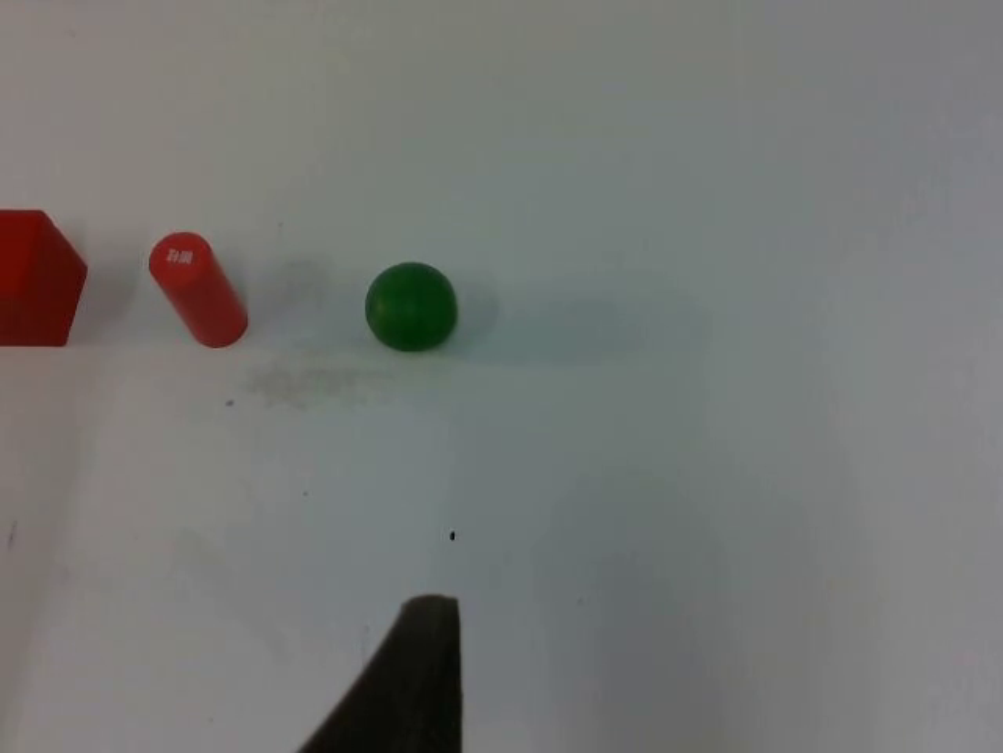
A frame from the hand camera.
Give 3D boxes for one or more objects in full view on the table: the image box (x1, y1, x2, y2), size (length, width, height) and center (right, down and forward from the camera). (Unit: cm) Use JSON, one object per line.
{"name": "red cylinder", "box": [149, 232, 248, 348], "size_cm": [2.8, 2.7, 6.2], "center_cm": [-14.4, -3.8, 46.5]}
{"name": "green ball", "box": [365, 262, 458, 351], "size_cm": [4.3, 3.3, 4.0], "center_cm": [-4.3, -2.9, 46.7]}

